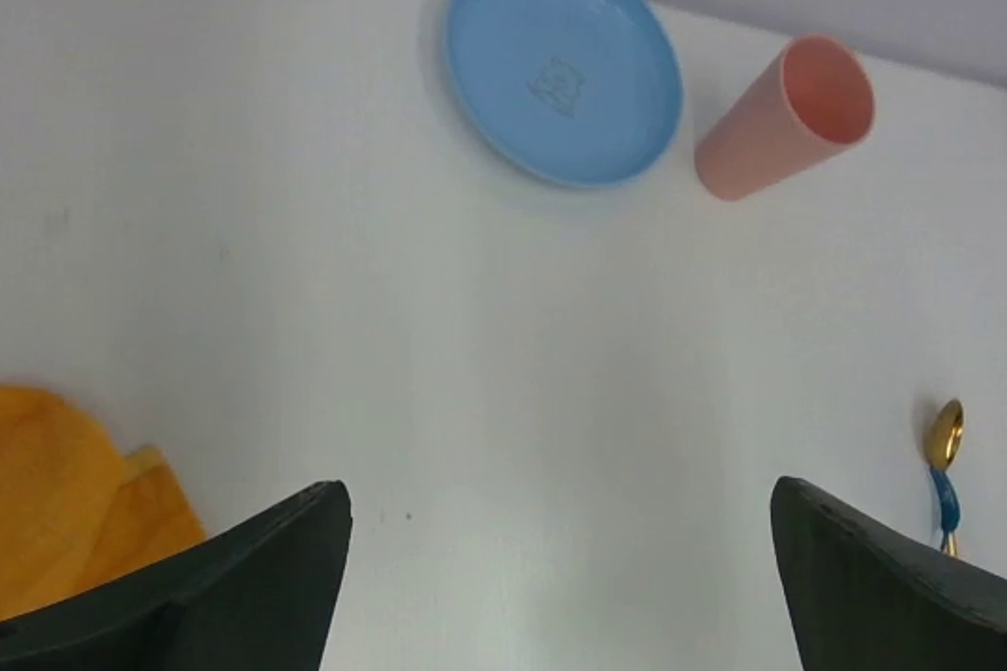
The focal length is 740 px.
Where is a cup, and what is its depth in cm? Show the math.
Pixel: (762, 143)
Opposite edges: (746, 90), (824, 160)
Size in pixels = √((824 − 746)² + (160 − 90)²) = 105 px
Real size ≈ 7.7 cm
Depth = focal length × real size / size in pixels = 740 × 7.7 / 105 = 54.3 cm
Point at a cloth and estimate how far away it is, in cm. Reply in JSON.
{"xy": [53, 516], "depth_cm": 36.7}
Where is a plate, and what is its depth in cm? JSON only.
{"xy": [563, 62], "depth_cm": 58.7}
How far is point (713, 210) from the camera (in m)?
0.626
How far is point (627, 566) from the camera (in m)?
0.539
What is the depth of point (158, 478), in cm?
43.3
